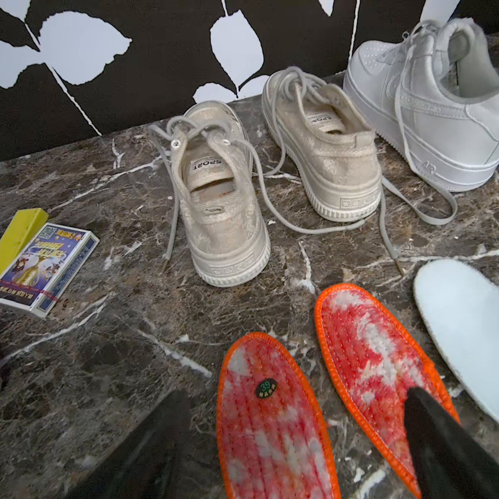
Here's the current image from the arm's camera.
1. If a visual-servo error is the white shoe at <450, 122>'s pixel position minus the tongue at <208, 169>'s, does the x part of that error point left or right?
right
2. Scanning this image right to left, as in Arabic, would you reach the white shoe at <450, 122> before or after the centre?
before
